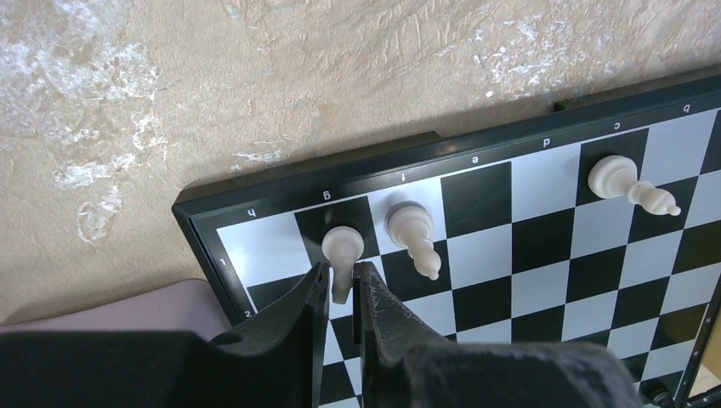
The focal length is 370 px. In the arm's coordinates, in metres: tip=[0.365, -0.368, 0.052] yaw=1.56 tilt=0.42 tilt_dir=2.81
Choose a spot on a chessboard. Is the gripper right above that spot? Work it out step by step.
Chessboard: at (569, 268)
Spot straight below the gripper: (346, 269)
Offset right in the image: about 0.117 m
Offset up in the image: about -0.023 m
Image right, in the arm's axes = (cos(yaw), sin(yaw)) = (cos(1.56), sin(1.56)) = (0.011, 1.000)
Image up, in the arm's axes = (-sin(yaw), cos(yaw)) = (-1.000, 0.011)
Move = offset right * image right + offset up * image up = 0.117 * (0.011, 1.000) + (-0.023) * (-1.000, 0.011) = (0.024, 0.117) m
New position = tip + move = (0.365, -0.368) + (0.024, 0.117) = (0.389, -0.251) m
Distance to move = sqrt(0.024^2 + 0.117^2) = 0.119 m
Lined up (within 0.02 m)? 0.119 >= 0.02, so no
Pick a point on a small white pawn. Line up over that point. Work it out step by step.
Small white pawn: at (614, 182)
Spot straight below the gripper: (346, 269)
Offset right in the image: about 0.116 m
Offset up in the image: about 0.029 m
Image right, in the arm's axes = (cos(yaw), sin(yaw)) = (cos(1.56), sin(1.56)) = (0.011, 1.000)
Image up, in the arm's axes = (-sin(yaw), cos(yaw)) = (-1.000, 0.011)
Move = offset right * image right + offset up * image up = 0.116 * (0.011, 1.000) + 0.029 * (-1.000, 0.011) = (-0.028, 0.116) m
New position = tip + move = (0.365, -0.368) + (-0.028, 0.116) = (0.337, -0.252) m
Distance to move = sqrt((-0.028)^2 + 0.116^2) = 0.119 m
Lined up to begin with (within 0.02 m)? 0.119 >= 0.02, so no
